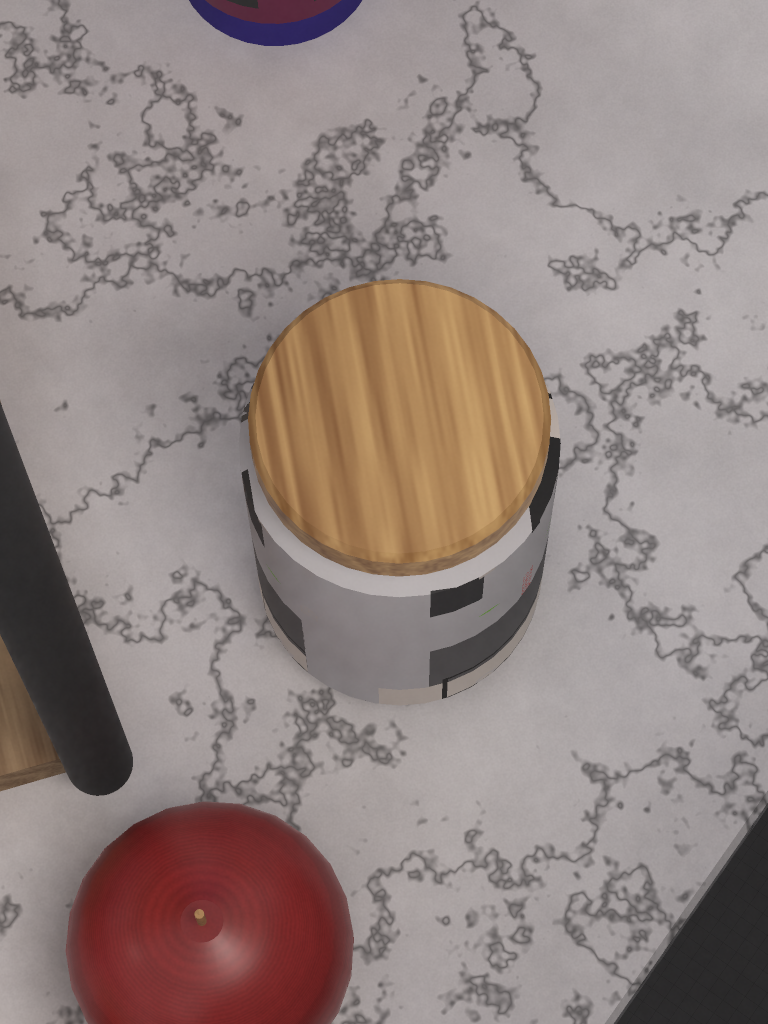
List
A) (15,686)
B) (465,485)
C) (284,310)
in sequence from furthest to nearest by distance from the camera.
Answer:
(284,310) > (15,686) > (465,485)

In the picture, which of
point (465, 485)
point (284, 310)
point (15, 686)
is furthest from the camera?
point (284, 310)

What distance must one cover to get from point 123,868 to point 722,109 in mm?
315

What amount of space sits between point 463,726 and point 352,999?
0.282 ft

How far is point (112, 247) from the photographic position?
0.892m

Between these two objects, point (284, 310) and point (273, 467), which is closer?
point (273, 467)

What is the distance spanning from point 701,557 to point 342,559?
169 millimetres

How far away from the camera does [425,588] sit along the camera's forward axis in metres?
0.735

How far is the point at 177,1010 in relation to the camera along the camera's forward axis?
0.751m

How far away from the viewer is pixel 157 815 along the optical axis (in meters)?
0.782

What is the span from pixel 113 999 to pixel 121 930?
0.019 m

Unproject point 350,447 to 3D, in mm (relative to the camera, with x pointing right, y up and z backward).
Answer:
(-8, 16, -728)

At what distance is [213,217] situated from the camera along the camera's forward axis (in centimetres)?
89.5

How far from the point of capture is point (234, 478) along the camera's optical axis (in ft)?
2.848

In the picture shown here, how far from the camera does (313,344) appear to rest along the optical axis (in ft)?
2.416

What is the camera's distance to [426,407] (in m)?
0.731

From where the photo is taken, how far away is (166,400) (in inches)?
34.49

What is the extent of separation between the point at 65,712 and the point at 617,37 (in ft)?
1.005

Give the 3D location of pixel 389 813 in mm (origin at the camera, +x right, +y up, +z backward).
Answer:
(2, -87, -835)

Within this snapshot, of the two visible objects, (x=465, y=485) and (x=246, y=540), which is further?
(x=246, y=540)

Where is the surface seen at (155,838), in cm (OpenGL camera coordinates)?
(-6.1, -8.7, -76.9)

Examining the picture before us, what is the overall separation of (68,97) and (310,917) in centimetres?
29.1
